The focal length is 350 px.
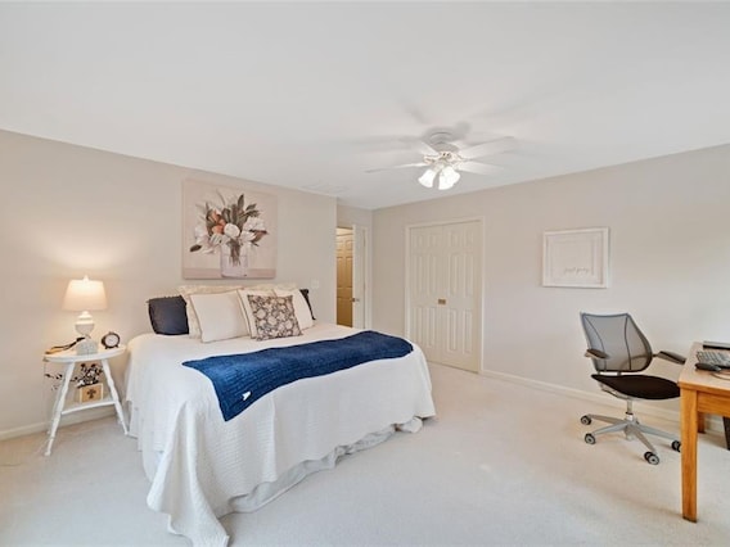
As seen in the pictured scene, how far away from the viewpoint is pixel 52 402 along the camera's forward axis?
289 cm

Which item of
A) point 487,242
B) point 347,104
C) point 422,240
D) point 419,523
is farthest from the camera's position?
point 422,240

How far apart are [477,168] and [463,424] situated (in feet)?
7.68

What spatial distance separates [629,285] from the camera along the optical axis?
3165mm

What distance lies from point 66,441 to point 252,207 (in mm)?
2530

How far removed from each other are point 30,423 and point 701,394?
14.5ft

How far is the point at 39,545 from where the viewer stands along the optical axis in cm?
166

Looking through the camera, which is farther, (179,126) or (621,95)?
(179,126)

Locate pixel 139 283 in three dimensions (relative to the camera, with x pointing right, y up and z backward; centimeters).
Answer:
(-203, -9, -328)

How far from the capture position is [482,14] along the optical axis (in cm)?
139

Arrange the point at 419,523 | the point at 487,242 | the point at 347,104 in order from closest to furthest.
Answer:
the point at 419,523 < the point at 347,104 < the point at 487,242

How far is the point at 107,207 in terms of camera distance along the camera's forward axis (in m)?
3.12

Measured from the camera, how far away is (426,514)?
1.81 m

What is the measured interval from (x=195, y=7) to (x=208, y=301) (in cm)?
219

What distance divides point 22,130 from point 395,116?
2.74m

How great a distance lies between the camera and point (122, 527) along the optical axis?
5.79ft

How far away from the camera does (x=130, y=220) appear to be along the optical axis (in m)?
3.23

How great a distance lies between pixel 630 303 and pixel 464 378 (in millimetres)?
1893

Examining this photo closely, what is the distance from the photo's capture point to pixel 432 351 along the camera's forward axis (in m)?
4.94

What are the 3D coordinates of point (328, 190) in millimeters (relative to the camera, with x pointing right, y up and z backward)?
(-443, 1027, -4381)

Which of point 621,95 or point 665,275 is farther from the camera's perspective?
point 665,275

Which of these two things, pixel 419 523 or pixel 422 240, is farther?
pixel 422 240

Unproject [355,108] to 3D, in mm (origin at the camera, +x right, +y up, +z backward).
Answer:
(-55, 1034, -2206)
